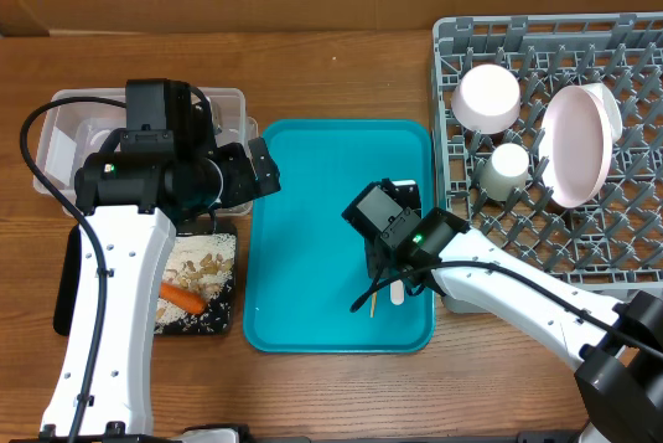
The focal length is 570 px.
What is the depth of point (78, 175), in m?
0.486
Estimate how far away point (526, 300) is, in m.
0.493
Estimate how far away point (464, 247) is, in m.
0.557
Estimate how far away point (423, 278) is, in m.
0.600
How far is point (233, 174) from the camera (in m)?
0.646
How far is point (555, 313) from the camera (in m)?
0.473
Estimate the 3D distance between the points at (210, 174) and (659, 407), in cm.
47.7
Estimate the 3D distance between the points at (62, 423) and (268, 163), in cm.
35.1
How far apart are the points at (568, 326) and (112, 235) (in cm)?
37.3
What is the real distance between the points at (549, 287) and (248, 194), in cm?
34.7
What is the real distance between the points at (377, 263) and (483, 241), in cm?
23.3
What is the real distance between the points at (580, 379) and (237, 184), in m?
0.417
